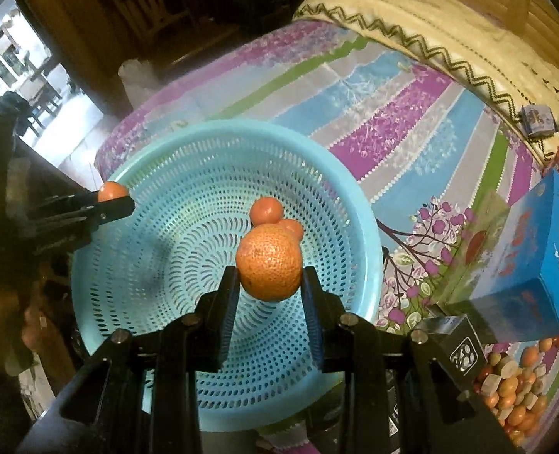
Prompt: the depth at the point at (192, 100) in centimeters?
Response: I'd estimate 45.7 cm.

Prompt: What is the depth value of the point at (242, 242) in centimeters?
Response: It's about 12.3 cm away.

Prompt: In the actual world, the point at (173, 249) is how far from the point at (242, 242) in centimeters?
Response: Approximately 25.1 cm.

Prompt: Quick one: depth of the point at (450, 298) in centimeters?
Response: About 22.3 cm from the camera.

